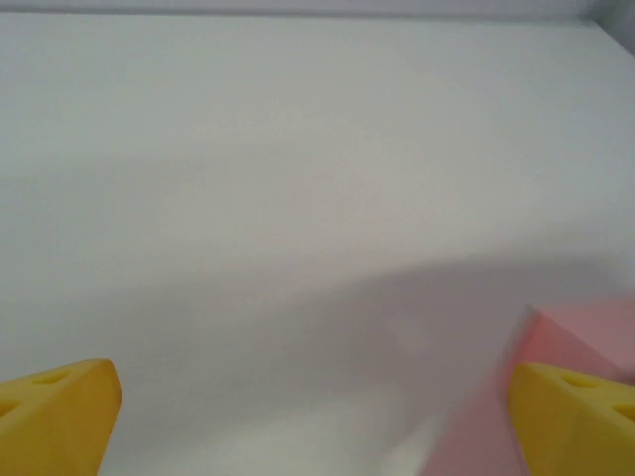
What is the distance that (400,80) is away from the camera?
1.426ft

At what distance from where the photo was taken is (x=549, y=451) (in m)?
0.080

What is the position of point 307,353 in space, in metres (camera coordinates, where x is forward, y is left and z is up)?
(0.248, 0.004, -0.073)

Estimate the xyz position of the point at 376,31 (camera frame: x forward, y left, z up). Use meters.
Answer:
(0.482, -0.078, 0.258)

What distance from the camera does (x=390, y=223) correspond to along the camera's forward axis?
0.320 meters

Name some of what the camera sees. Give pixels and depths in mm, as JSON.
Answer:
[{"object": "matt white table", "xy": [299, 149], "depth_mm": 343}]

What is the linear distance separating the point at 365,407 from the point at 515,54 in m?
0.522

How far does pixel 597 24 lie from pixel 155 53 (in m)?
0.711

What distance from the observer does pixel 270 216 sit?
29.8 centimetres

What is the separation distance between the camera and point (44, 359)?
0.702ft

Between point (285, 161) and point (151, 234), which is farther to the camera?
point (285, 161)

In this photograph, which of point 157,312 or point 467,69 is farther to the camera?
point 467,69

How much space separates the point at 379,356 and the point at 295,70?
29.9 cm

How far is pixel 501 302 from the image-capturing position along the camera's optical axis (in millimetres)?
301

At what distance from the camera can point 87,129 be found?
306mm

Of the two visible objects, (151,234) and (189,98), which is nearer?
(151,234)

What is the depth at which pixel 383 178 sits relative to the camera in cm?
34.6

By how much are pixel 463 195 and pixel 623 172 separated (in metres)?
0.226
